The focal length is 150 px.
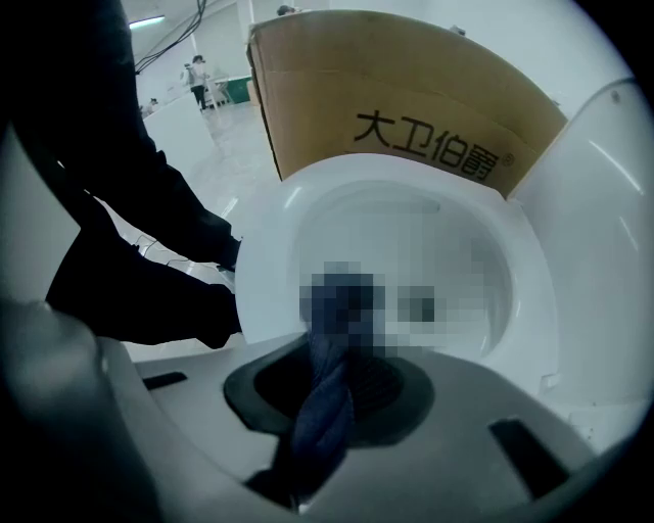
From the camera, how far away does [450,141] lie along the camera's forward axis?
0.242 m

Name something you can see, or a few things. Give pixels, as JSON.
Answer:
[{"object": "seat", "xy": [269, 269]}, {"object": "dark blue cloth", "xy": [325, 403]}]

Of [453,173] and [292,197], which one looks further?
[453,173]

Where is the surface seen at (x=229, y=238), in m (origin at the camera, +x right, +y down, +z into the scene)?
(-0.303, -0.060, 0.410)

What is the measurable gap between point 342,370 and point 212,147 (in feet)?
6.265

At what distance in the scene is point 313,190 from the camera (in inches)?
8.05

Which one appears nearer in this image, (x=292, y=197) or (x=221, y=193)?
(x=292, y=197)

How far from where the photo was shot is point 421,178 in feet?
0.727

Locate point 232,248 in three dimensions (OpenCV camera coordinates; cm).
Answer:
(-30.0, -3.0, 42.3)

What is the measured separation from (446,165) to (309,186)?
351 millimetres

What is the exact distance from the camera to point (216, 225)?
36.5 cm

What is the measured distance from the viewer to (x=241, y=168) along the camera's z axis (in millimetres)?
901

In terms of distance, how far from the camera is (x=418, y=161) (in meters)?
0.311

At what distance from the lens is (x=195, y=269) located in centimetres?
63.4

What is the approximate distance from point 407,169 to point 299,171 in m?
0.179

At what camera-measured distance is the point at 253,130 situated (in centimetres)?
111.4

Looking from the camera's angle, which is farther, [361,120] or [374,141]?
[374,141]

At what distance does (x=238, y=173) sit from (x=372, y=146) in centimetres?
97.5
